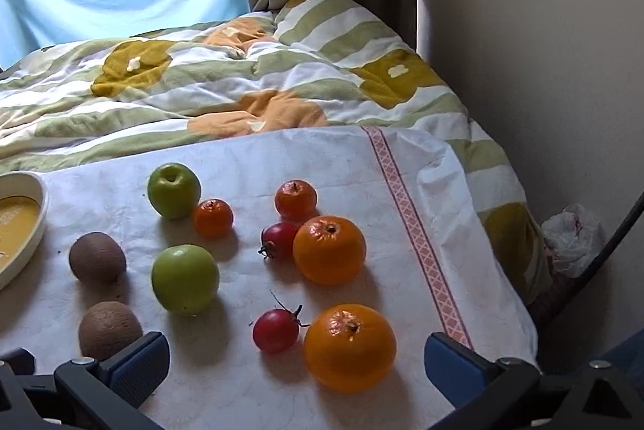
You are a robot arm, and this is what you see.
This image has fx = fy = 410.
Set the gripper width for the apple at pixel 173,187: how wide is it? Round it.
2 inches
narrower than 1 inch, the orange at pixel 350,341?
No
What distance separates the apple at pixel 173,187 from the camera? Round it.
15 inches
